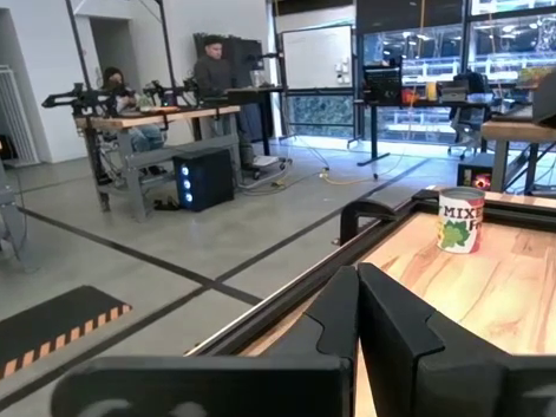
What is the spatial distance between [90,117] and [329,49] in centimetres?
325.0

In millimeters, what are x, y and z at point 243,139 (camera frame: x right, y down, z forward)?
(-369, -763, 4346)

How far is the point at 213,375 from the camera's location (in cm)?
3.6

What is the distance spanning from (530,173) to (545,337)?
2706mm

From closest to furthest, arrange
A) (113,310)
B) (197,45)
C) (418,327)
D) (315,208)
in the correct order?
(418,327) < (113,310) < (315,208) < (197,45)

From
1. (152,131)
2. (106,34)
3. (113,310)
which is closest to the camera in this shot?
(113,310)

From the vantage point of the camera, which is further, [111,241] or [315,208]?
[315,208]

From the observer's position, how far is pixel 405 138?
4.966 meters

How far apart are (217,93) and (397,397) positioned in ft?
13.848

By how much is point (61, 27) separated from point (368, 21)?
401.8cm

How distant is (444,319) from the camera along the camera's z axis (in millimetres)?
68

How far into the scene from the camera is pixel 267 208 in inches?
139.98

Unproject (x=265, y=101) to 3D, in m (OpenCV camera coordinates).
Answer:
(-0.147, -1.317, 4.754)

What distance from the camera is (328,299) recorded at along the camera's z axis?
0.261ft

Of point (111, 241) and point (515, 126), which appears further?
point (111, 241)

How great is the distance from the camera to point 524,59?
3882 millimetres

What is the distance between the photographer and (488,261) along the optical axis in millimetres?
507

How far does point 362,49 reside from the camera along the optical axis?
5.057 metres

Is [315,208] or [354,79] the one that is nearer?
[315,208]

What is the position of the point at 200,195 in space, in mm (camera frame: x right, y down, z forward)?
(-699, -118, 3591)

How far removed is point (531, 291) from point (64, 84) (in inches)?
242.76

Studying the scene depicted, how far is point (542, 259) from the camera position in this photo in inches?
19.50

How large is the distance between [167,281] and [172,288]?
0.109 metres
